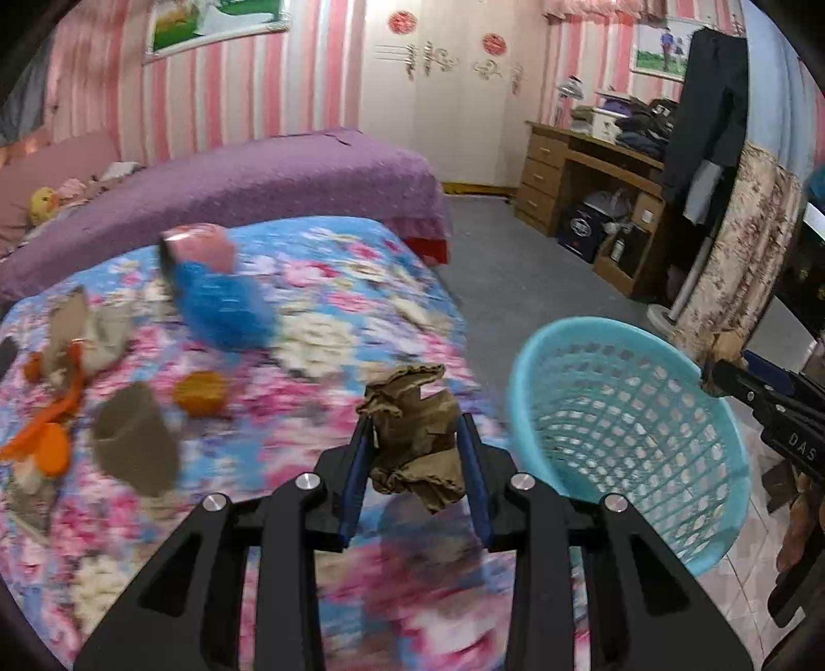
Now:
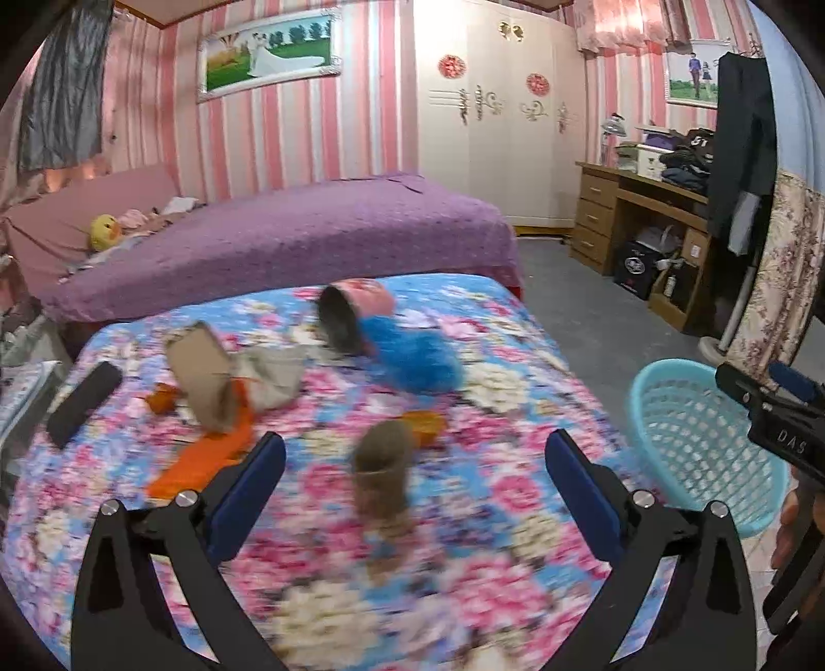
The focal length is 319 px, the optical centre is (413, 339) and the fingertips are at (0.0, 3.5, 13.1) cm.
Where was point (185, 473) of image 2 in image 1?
[22, 437]
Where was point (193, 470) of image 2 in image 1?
[26, 434]
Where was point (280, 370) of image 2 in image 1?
[112, 329]
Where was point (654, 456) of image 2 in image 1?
[529, 440]
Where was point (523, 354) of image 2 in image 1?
[369, 302]
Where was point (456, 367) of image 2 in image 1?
[269, 317]
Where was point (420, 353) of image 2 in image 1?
[214, 301]
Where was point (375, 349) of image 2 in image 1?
[183, 299]
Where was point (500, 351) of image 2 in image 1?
[340, 298]
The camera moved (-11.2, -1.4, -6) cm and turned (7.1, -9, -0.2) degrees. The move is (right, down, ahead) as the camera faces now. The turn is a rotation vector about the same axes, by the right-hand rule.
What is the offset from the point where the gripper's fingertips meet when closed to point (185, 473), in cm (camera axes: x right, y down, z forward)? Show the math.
Same point in image 1: (22, 437)
Lens distortion: too large to triangulate
Depth ≈ 17.8 cm
Right of the camera ≈ -17.1 cm
Down from the camera ≈ 10.1 cm
Offset = (right, down, depth) - fingertips = (-17.1, 10.1, 17.8) - (0.0, 3.5, 13.1) = (-17.1, 6.6, 4.7) cm
If I closed now, would that point be between the fingertips? no
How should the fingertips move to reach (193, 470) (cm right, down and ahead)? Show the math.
Same point in image 1: (26, 434)
Lens distortion: too large to triangulate
Depth ≈ 18.1 cm
Right of the camera ≈ -16.5 cm
Down from the camera ≈ 9.8 cm
Offset = (right, down, depth) - fingertips = (-16.5, 9.8, 18.1) - (0.0, 3.5, 13.1) = (-16.5, 6.3, 5.0) cm
If I closed now, would that point be between the fingertips? no
